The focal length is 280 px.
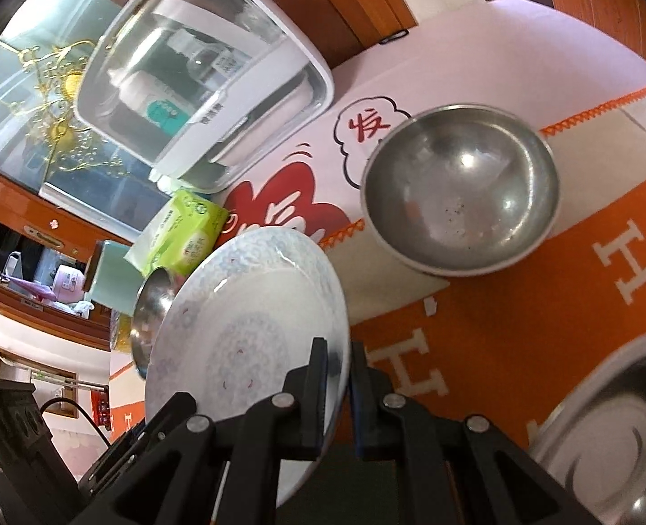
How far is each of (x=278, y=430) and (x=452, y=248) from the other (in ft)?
0.404

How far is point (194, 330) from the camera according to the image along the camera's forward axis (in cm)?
19.4

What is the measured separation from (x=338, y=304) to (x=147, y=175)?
0.582m

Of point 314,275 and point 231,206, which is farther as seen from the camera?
point 231,206

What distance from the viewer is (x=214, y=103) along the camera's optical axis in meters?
0.250

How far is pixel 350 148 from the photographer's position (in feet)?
0.854

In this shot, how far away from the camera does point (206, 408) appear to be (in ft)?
0.512

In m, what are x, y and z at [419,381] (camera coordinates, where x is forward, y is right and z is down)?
(0.148, 0.058, 0.071)

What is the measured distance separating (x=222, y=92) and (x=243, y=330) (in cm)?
24.6

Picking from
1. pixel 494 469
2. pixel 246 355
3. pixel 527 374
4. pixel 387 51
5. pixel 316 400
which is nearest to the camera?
pixel 494 469

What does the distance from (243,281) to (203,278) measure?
39mm

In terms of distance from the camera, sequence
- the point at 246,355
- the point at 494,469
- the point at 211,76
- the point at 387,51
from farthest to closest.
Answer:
the point at 387,51, the point at 211,76, the point at 246,355, the point at 494,469

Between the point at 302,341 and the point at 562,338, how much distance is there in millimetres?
149

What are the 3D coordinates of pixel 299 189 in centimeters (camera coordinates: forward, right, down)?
(28.0, -2.5, -7.6)

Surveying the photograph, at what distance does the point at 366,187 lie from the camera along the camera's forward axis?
5.95 inches

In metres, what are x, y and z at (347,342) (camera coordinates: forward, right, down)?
(0.100, 0.009, 0.030)

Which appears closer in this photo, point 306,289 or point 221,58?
point 306,289

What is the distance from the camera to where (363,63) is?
320mm

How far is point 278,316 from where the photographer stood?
0.157 metres

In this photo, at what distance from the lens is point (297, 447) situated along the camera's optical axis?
62mm

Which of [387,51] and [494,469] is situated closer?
[494,469]

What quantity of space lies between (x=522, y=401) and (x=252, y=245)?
0.637 feet

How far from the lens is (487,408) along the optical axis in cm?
11.9
